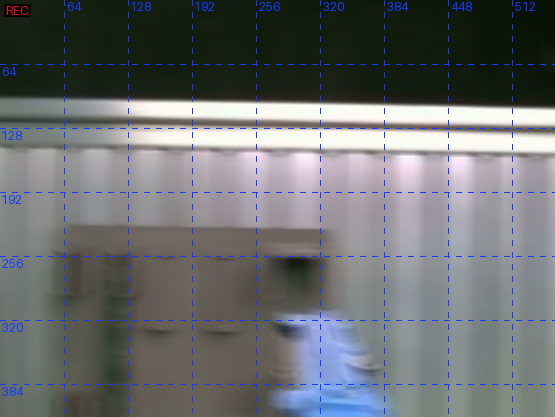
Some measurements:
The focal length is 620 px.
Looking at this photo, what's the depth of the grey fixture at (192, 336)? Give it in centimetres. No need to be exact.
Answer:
46
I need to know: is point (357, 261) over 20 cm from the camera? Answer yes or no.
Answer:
Yes.
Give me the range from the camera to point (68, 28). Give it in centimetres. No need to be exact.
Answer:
128
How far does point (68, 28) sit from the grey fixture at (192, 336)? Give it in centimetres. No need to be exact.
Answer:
102
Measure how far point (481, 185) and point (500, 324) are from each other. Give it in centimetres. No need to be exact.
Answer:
11
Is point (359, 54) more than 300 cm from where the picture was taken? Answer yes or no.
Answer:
No.
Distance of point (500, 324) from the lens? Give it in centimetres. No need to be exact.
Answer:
48
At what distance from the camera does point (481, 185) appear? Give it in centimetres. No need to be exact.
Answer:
47
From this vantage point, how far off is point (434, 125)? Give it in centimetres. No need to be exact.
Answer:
47
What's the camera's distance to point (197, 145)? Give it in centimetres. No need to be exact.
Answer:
47
